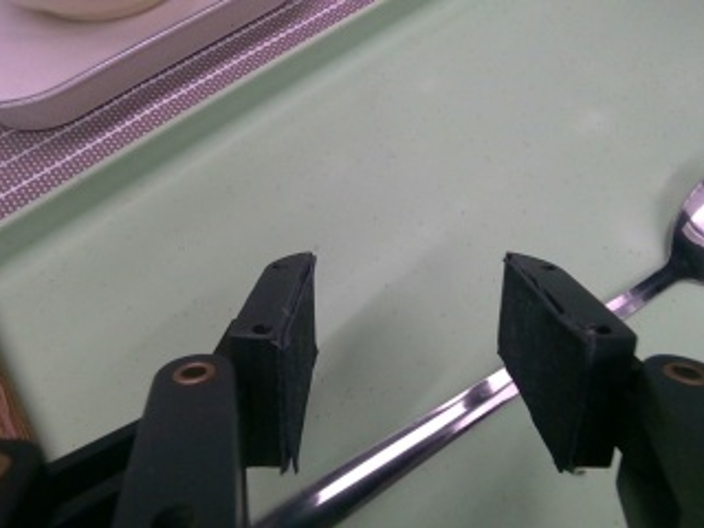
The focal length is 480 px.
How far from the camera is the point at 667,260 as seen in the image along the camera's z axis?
0.141 m

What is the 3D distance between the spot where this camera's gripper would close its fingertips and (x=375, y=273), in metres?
0.028

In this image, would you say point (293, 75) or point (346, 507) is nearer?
point (346, 507)

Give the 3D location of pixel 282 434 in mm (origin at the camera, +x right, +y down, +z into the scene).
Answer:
(-11, 27, 75)

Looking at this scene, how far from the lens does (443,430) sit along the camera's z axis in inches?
4.72

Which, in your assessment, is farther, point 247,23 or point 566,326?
point 247,23

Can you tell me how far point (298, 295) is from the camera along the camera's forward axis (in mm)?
88

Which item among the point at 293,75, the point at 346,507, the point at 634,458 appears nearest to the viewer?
the point at 634,458

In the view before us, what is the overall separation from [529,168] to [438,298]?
0.058m

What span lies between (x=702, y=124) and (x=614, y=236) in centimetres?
6.4

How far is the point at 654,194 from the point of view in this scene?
0.500 feet

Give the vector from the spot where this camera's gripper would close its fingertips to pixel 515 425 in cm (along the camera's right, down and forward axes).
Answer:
(3.0, 3.4, 0.7)

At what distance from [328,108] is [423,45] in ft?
0.164

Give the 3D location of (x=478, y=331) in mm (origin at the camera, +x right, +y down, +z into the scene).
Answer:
(35, 19, 132)

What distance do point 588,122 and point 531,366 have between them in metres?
0.120

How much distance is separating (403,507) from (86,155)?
0.496 feet

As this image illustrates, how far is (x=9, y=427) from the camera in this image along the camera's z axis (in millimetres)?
119

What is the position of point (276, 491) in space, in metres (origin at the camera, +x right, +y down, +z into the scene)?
(-0.018, 0.055, 0.114)

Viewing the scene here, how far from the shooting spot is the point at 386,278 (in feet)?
0.459

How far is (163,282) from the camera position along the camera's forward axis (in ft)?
0.462

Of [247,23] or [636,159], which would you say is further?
[247,23]

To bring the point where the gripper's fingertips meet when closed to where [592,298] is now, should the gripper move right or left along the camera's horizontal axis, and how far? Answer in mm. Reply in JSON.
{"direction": "right", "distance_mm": 29}

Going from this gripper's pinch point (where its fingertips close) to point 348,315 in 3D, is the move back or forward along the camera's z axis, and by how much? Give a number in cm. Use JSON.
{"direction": "forward", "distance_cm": 2.2}

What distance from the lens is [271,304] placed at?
0.082 metres

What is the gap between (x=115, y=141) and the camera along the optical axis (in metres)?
0.169

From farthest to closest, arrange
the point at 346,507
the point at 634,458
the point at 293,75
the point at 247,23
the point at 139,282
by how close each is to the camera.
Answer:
the point at 247,23
the point at 293,75
the point at 139,282
the point at 346,507
the point at 634,458

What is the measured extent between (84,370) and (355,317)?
74mm
